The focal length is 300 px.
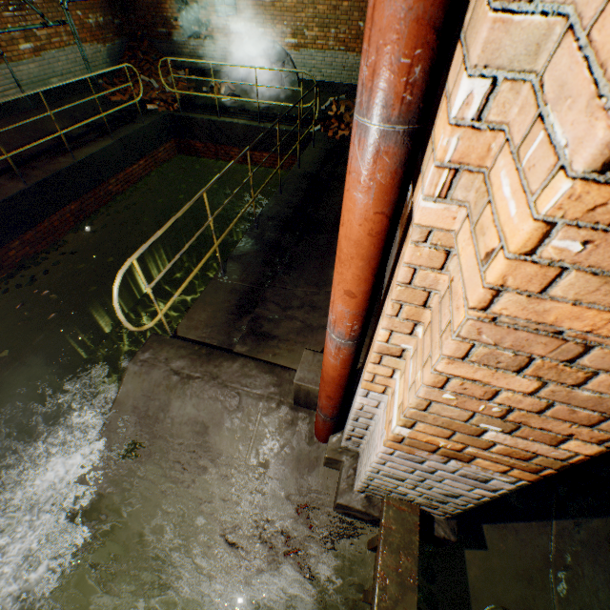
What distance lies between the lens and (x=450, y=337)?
885mm

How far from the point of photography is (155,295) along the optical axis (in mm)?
10219

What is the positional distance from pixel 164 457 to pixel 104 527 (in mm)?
620

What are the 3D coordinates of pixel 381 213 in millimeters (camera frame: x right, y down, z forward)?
(258, -306, 1024)

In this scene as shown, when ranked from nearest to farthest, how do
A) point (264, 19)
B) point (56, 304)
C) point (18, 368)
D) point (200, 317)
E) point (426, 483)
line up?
point (426, 483)
point (200, 317)
point (18, 368)
point (56, 304)
point (264, 19)

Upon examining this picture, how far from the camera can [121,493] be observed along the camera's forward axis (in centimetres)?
263

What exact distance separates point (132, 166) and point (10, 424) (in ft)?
22.6

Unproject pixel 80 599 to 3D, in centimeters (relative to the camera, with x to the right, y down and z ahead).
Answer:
(-180, 237, 245)

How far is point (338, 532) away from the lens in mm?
2461

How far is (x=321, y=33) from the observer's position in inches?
339

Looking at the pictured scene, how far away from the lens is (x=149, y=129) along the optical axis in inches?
337

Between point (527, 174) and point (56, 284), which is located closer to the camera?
point (527, 174)

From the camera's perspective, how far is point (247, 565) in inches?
92.1

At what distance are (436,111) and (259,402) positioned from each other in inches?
102

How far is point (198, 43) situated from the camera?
9594mm

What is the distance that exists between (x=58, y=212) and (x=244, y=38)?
7.41 metres

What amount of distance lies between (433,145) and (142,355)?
3.25 meters

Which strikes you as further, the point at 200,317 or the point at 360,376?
the point at 200,317

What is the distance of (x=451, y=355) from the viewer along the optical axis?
0.92 meters

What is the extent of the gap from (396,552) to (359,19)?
11.2 metres

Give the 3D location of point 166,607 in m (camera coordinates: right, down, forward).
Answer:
(-1.05, 2.29, 2.31)

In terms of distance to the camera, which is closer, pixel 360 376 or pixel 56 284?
pixel 360 376

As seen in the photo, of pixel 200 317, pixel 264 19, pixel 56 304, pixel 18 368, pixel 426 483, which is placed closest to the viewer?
pixel 426 483
